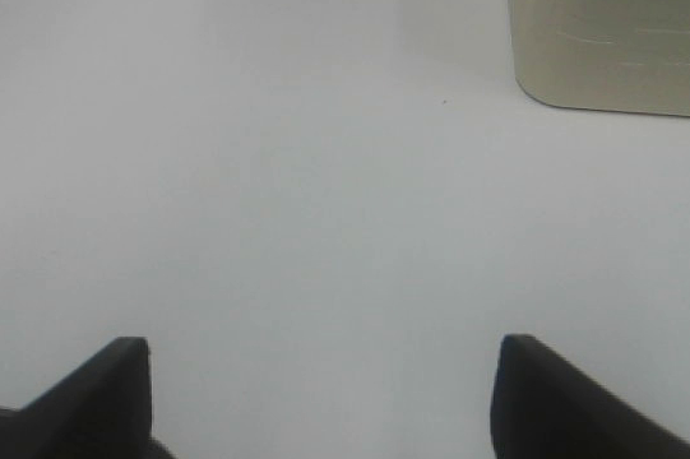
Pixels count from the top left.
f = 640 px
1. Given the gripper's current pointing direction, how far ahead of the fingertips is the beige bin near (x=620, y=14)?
Roughly 29.1cm ahead of the tips.
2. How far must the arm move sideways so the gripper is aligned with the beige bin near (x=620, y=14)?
Just about 18.2cm right.
